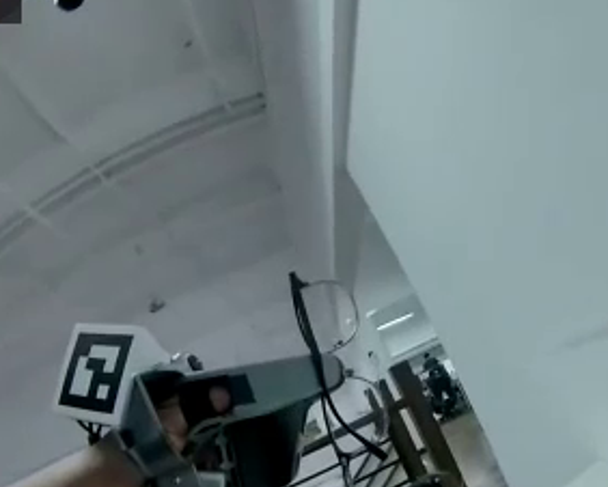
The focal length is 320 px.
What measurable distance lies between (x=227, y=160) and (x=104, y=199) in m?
1.163

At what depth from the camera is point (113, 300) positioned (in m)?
4.112

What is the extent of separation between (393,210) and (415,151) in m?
0.326

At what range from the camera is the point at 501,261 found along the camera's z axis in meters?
0.693

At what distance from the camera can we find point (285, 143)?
8.556 ft

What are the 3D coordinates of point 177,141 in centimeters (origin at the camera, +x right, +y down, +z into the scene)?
(-97.4, -82.2, 264.6)

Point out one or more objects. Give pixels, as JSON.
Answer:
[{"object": "glasses", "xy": [313, 319]}]

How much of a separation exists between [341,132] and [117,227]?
2739mm

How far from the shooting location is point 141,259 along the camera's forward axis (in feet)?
12.526

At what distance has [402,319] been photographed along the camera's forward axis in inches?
183.93

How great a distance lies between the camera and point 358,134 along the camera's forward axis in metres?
1.342

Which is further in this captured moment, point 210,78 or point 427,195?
point 210,78

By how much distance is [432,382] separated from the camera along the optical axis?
14.457 ft

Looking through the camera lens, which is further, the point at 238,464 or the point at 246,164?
the point at 246,164

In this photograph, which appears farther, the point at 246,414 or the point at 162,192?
the point at 162,192

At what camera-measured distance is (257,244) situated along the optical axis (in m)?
4.519

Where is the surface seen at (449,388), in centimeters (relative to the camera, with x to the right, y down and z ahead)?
(220.7, 212.3, 424.9)

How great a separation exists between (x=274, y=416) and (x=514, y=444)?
103.1 cm
